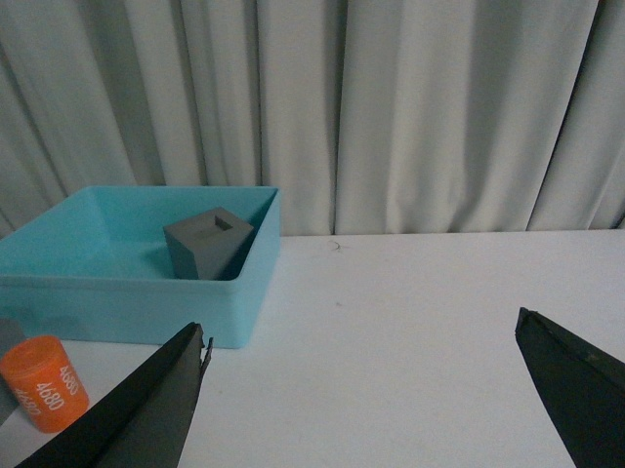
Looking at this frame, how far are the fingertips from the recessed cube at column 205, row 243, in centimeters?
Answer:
roughly 40.8 centimeters
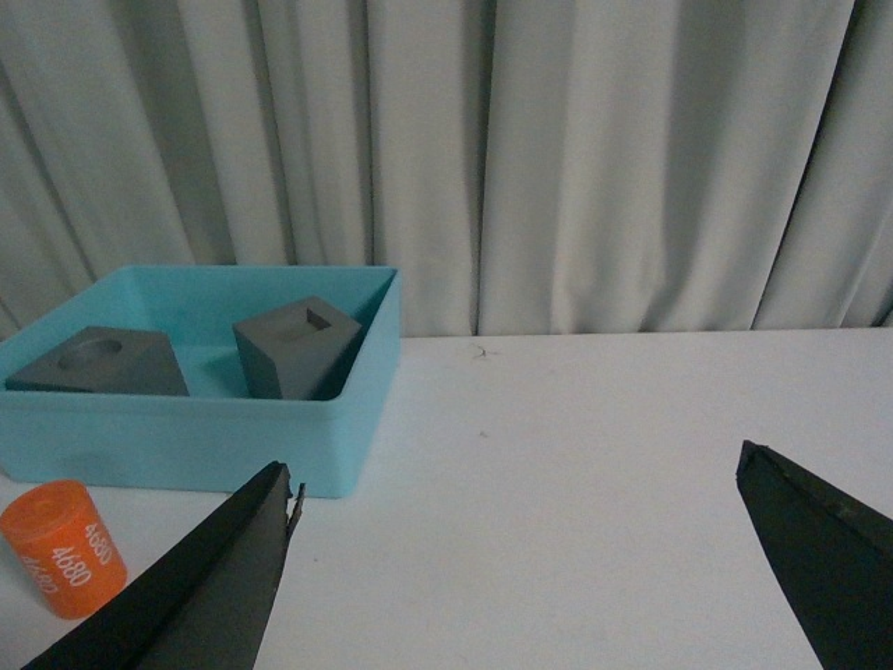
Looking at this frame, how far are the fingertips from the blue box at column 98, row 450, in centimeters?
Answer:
roughly 44.7 centimeters
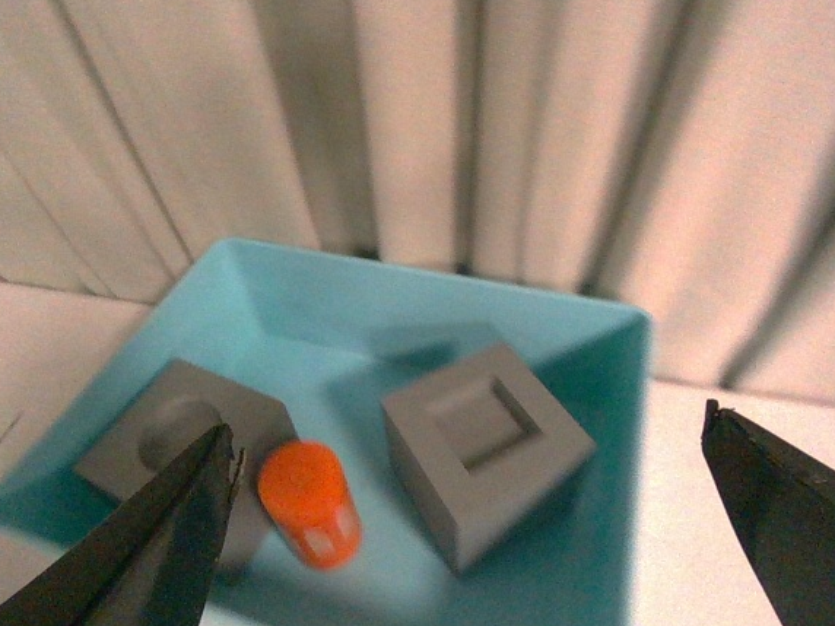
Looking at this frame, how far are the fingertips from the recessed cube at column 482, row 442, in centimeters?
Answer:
roughly 22.8 centimeters
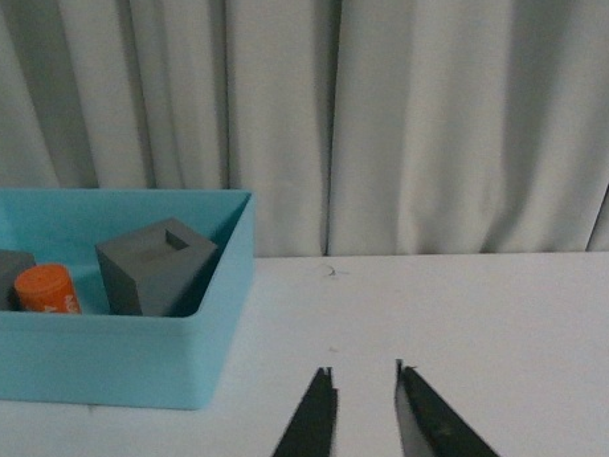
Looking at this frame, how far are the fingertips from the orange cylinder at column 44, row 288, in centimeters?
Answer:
roughly 42.8 centimeters
